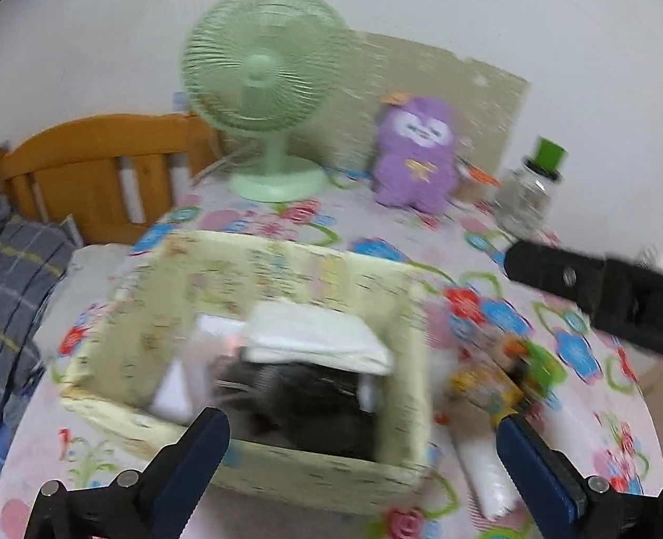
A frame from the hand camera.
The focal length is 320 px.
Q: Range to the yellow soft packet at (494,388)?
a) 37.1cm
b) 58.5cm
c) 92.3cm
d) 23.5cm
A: d
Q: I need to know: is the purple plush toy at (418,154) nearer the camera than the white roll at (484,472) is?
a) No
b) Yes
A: a
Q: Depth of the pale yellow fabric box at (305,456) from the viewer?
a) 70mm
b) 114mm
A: b
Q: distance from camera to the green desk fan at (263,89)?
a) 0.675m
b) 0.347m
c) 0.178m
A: b
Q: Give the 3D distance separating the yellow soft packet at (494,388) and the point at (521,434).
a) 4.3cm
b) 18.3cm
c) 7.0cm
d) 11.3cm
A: b
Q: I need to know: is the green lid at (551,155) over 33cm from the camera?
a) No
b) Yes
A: b
